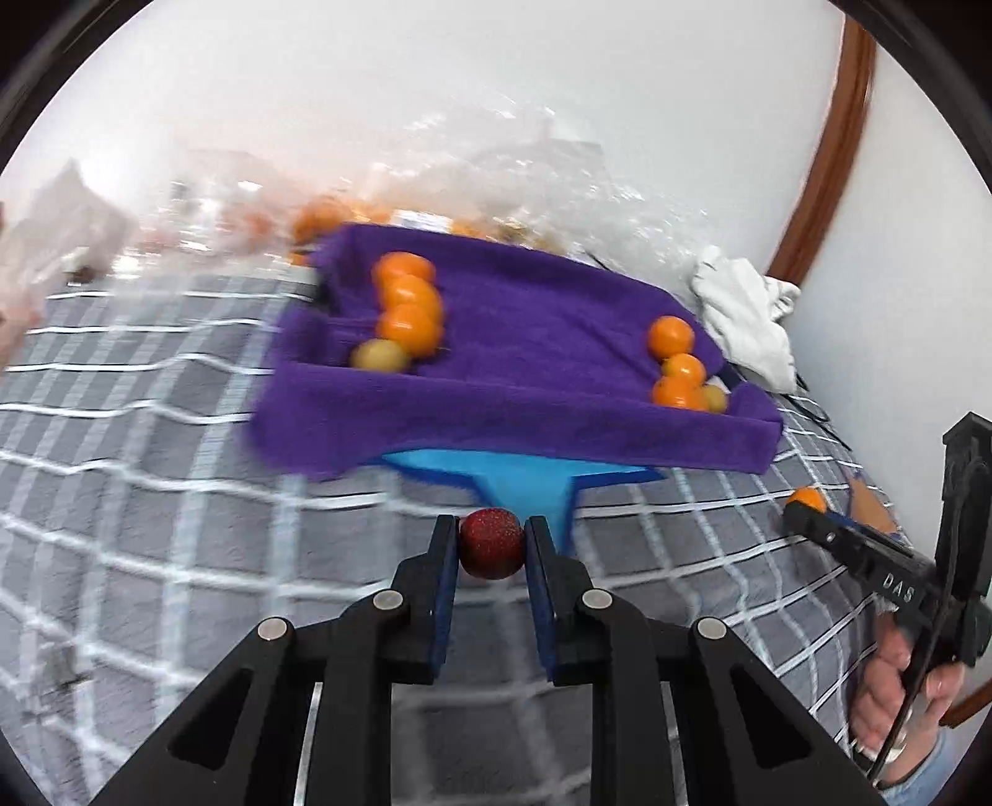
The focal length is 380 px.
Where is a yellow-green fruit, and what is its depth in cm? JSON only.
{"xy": [380, 354], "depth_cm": 18.3}
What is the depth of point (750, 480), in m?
0.232
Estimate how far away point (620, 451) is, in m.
0.198
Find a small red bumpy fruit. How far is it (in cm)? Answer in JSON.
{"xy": [490, 535], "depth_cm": 10.9}
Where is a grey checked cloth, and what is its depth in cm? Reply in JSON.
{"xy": [163, 469], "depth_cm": 12.2}
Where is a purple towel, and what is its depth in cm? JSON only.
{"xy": [545, 367], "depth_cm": 24.6}
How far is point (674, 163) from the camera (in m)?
0.403
